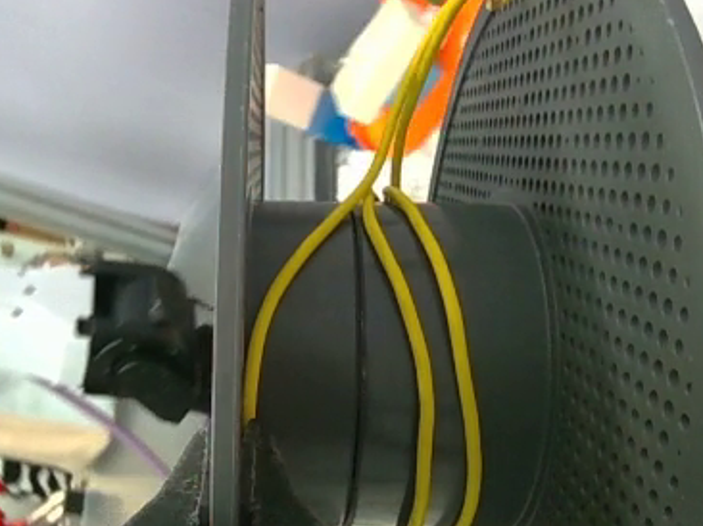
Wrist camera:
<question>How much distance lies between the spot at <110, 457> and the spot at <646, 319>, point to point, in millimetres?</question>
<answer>~799 millimetres</answer>
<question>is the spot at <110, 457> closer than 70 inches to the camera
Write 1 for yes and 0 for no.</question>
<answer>1</answer>
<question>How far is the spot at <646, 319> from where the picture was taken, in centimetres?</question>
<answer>About 12.8 centimetres.</answer>
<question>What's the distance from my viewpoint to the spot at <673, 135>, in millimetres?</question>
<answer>Its depth is about 121 millimetres.</answer>
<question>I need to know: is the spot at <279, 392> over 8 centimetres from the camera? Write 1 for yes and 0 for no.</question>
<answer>1</answer>
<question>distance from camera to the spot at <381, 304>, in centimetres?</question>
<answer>Maybe 15.4 centimetres.</answer>
